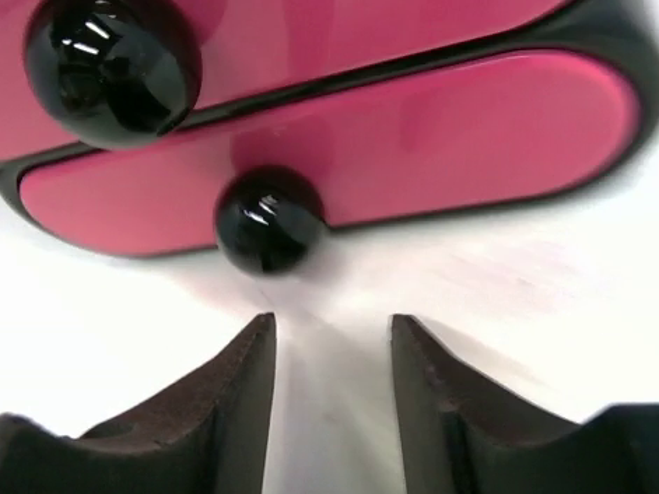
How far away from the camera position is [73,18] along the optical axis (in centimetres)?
9.6

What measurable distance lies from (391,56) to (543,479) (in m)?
0.091

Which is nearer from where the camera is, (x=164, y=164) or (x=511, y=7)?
(x=511, y=7)

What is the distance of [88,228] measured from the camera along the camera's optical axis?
181mm

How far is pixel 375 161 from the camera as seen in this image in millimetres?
142

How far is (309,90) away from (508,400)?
3.14 inches

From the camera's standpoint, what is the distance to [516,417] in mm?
77

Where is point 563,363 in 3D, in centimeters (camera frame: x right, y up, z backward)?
(5.8, -2.9, -13.5)

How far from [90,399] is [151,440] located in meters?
0.135

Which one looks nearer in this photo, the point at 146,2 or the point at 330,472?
the point at 146,2

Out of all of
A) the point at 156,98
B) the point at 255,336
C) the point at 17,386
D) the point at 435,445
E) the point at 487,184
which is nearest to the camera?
the point at 435,445

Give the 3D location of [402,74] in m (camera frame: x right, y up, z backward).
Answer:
(0.016, 0.038, -0.122)

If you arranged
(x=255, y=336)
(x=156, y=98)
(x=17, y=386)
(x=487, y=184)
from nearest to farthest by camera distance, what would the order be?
(x=156, y=98) < (x=255, y=336) < (x=487, y=184) < (x=17, y=386)

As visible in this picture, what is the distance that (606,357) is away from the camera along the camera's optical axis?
5.18 inches

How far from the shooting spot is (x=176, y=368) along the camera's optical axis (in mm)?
180

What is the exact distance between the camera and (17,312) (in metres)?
0.225

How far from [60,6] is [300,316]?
0.106m

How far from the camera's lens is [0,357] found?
21.6 cm

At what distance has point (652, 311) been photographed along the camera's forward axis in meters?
0.132

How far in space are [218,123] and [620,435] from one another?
0.120m

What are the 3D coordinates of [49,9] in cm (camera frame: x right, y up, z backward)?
(-4.9, 4.2, -9.7)

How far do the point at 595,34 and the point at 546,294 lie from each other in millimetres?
65
